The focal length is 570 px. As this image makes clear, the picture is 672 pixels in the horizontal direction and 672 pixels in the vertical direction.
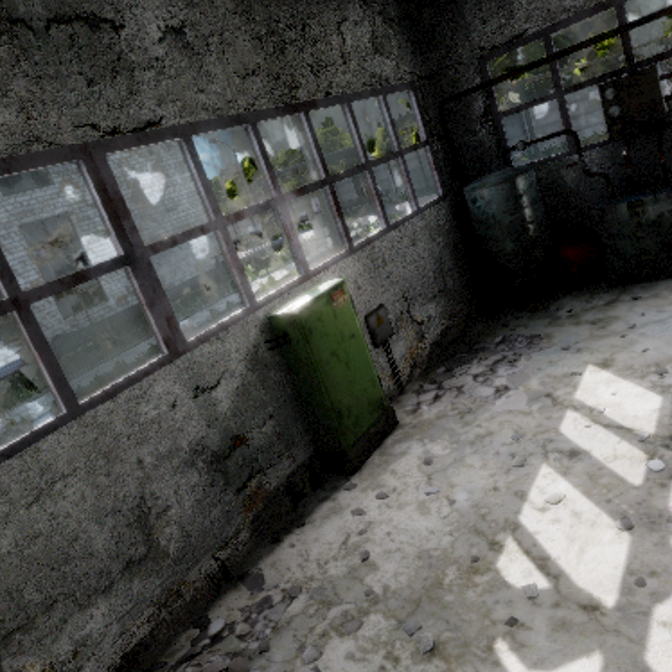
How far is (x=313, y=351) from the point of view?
7698 millimetres

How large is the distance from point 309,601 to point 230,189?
200 feet

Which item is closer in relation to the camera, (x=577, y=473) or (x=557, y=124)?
(x=577, y=473)

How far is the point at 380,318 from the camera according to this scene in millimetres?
9790

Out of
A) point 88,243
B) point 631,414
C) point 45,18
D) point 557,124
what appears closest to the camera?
point 45,18

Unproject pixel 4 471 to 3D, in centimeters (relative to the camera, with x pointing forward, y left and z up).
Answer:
(495, 291, -119)

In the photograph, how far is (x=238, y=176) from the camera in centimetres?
5942

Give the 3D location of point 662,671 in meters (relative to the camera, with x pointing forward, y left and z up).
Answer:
(4.10, -2.27, -2.34)

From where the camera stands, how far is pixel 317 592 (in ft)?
19.8

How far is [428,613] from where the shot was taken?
527 centimetres

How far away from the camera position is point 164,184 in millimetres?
35512

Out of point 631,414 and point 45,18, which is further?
point 631,414

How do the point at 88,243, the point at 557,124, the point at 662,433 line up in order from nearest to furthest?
1. the point at 662,433
2. the point at 88,243
3. the point at 557,124

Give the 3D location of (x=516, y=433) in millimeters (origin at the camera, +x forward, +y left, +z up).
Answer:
(7651, -2369, -1287)

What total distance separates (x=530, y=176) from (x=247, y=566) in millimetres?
9106

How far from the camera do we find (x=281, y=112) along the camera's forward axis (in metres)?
8.51

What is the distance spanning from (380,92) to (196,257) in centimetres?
2785

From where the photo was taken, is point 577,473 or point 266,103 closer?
point 577,473

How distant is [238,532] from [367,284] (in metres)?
4.61

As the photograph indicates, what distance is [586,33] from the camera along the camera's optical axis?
4166 cm

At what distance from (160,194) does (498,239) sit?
92.3ft

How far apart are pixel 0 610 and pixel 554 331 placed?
360 inches

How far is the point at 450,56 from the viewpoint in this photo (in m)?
12.3
